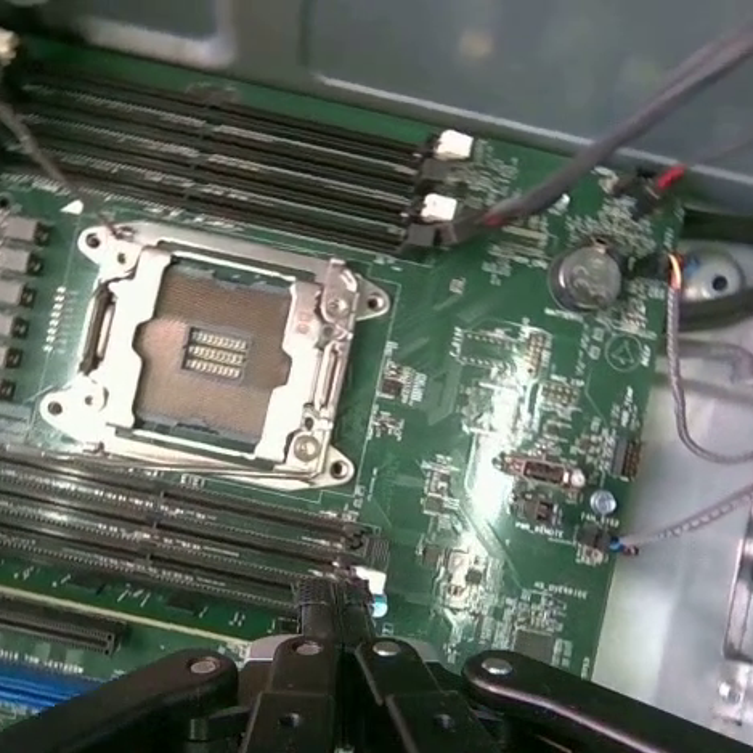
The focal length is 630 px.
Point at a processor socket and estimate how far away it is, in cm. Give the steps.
Position in the image: (219, 336)
Edge pixels: (84, 331), (341, 383)
Apparent size = sqrt((341 - 84)^2 + (383 - 331)^2) = 262 px
Actual size ≈ 8.3 cm
Depth = focal length * actual size / apparent size = 630 * 8.3 / 262 = 20.0 cm
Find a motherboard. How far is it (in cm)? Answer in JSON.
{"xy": [146, 357], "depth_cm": 20.3}
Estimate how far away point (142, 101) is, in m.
0.21
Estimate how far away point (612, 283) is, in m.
0.20
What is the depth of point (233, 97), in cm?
20.8
